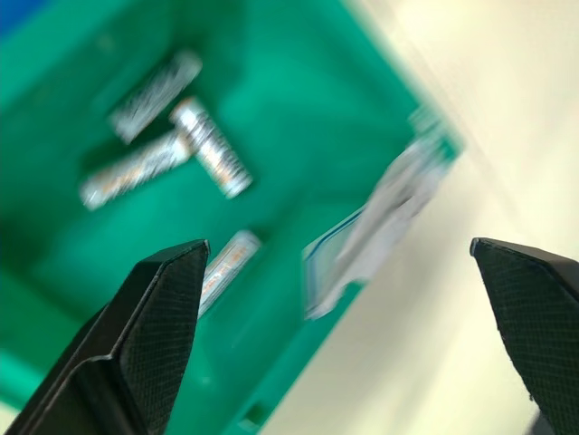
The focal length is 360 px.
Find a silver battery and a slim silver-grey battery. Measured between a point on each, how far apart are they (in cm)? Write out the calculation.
Silver battery: at (190, 117), depth ≈ 18.0 cm
Slim silver-grey battery: at (164, 85), depth ≈ 16.9 cm
Difference in the image plane ≈ 1.6 cm
Depth difference = 18.0 - 16.9 = 1.1 cm
Total distance = √(difference in the image plane² + depth difference²) = √(1.6² + 1.1²) = 1.9 cm
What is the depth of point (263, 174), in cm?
20.1
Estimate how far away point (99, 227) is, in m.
0.171
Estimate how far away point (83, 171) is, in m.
0.164
